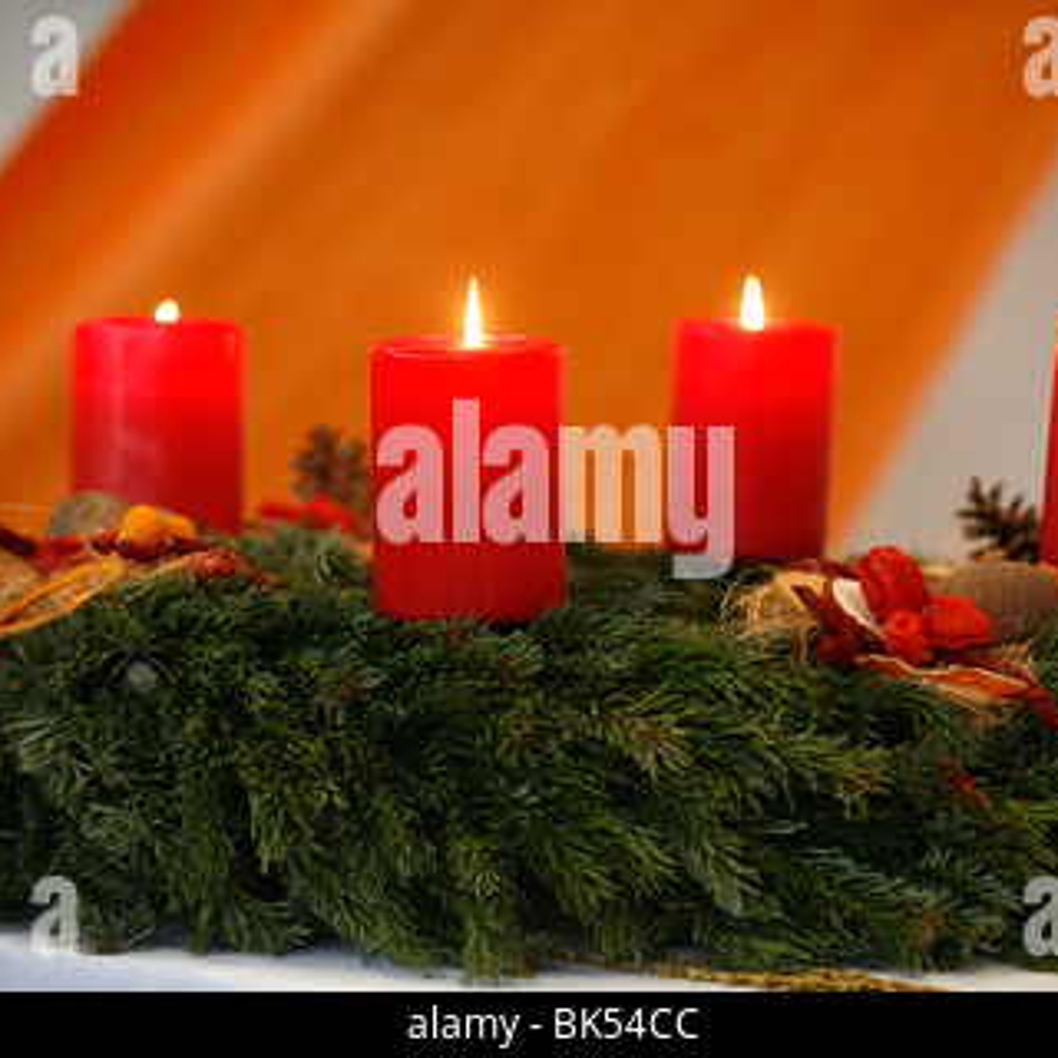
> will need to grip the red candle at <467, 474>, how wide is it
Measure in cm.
6.4 cm
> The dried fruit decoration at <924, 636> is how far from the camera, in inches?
41.5 in
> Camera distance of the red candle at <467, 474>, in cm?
103.7 cm
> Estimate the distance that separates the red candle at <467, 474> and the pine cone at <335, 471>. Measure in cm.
40.4 cm
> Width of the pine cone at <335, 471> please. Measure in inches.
1.6 in
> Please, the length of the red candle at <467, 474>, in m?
0.113 m
